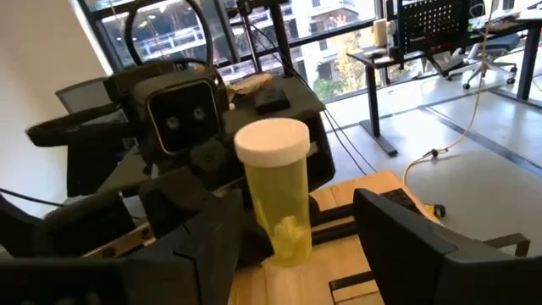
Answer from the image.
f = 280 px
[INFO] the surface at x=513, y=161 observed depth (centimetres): 188.9
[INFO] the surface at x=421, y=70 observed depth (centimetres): 340.1
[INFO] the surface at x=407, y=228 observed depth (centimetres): 7.1
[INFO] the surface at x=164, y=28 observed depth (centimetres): 310.9
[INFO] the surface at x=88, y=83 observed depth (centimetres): 233.7
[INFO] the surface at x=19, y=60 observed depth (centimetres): 271.2
